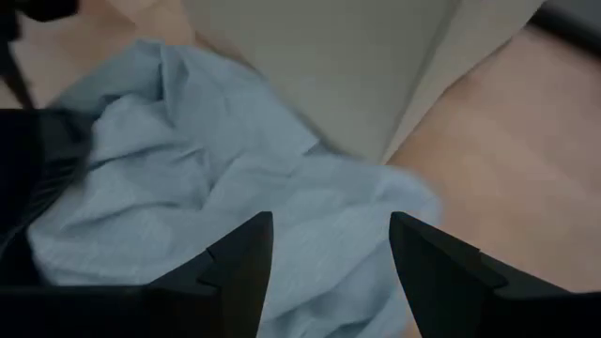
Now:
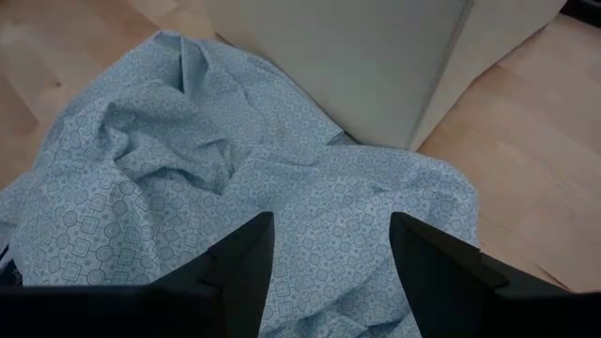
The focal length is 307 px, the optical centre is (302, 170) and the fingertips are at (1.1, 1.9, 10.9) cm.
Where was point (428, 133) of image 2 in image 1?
[400, 143]
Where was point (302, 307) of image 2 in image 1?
[276, 309]
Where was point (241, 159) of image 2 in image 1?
[222, 168]
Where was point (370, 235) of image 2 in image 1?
[342, 244]
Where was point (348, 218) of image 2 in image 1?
[322, 229]
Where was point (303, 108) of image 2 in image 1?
[282, 118]
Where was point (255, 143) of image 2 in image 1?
[236, 151]
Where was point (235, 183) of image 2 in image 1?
[215, 193]
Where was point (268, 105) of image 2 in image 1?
[248, 115]
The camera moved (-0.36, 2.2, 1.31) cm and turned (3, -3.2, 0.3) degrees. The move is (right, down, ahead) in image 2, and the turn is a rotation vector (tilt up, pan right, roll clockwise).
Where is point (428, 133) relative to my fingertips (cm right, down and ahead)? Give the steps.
Match in image 1: (400, 143)
Lens distortion: small
With the camera's turn undone = (400, 143) rotated by (-3, 3.2, -0.3) degrees = (419, 158)
Disparity in y = 158 - 133 = 25 px
Pixels from centre = 158 - 170 = -12 px
Depth = (focal length * move down - pixels from centre * move ahead) / disparity = (307 * 2.2 - (-12) * 1.31) / 25 = (675.4 - (-15.72)) / 25 = 691.12 / 25 = 27.6 cm
Right of the camera = (x - centre x) * depth / focal length = (428 - 302) * 27.6 / 307 = 11.3 cm
Down from the camera = (y - centre y) * depth / focal length = (133 - 170) * 27.6 / 307 = -3.3 cm
Offset = (right, down, depth) - fingertips = (11.3, -3.3, 27.6) - (1.1, 1.9, 10.9) = (10.2, -5.2, 16.7) cm
Between the fingers? no
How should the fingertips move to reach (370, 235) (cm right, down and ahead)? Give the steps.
Match in image 1: (342, 244)
Lens distortion: small
With the camera's turn undone = (342, 244) rotated by (-3, 3.2, -0.3) degrees = (361, 262)
Disparity in y = 262 - 235 = 27 px
Pixels from centre = 262 - 170 = 92 px
Depth = (focal length * move down - pixels from centre * move ahead) / disparity = (307 * 2.2 - 92 * 1.31) / 27 = (675.4 - 120.52) / 27 = 554.88 / 27 = 20.6 cm
Right of the camera = (x - centre x) * depth / focal length = (370 - 302) * 20.6 / 307 = 4.6 cm
Down from the camera = (y - centre y) * depth / focal length = (235 - 170) * 20.6 / 307 = 4.4 cm
Offset = (right, down, depth) - fingertips = (4.6, 4.4, 20.6) - (1.1, 1.9, 10.9) = (3.5, 2.5, 9.7) cm
Between the fingers? no
